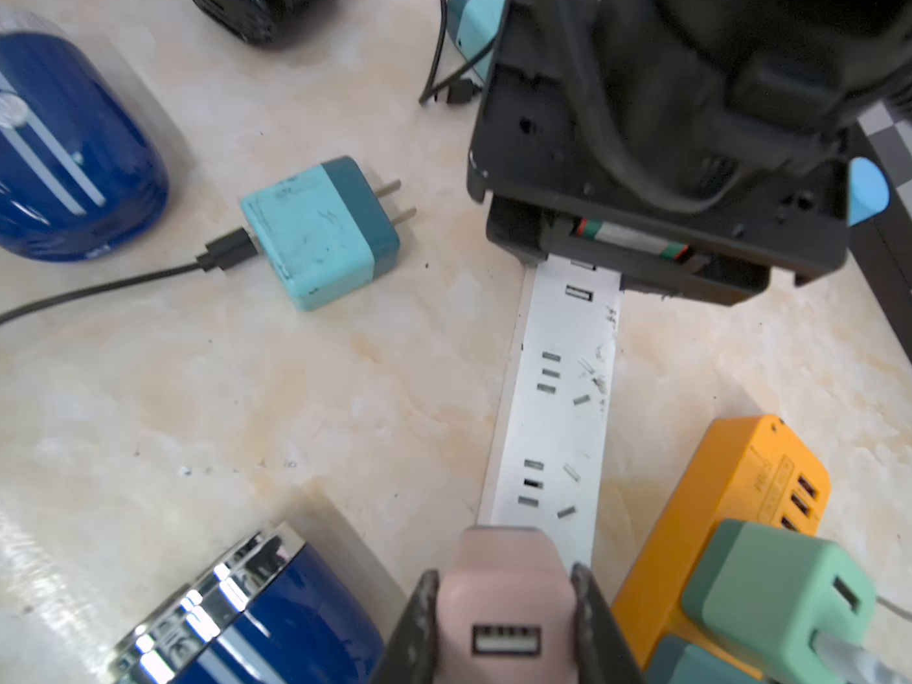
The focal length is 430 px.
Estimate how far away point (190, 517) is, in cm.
14.9
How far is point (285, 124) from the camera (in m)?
0.191
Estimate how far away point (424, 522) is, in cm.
17.3
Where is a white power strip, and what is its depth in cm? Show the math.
Location: (556, 397)
Opposite edges: (501, 404), (607, 418)
Size in pixels = √((607 - 501)² + (418 - 404)²) = 107 px
Physical size ≈ 4.3 cm
Distance from the camera = focal length × physical size / size in pixels = 430 × 4.3 / 107 = 17.3 cm
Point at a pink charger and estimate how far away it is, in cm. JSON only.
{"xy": [504, 627], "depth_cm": 7.7}
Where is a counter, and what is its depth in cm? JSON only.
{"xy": [160, 418], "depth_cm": 15.2}
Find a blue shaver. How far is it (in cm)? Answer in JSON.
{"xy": [19, 142], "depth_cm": 12.9}
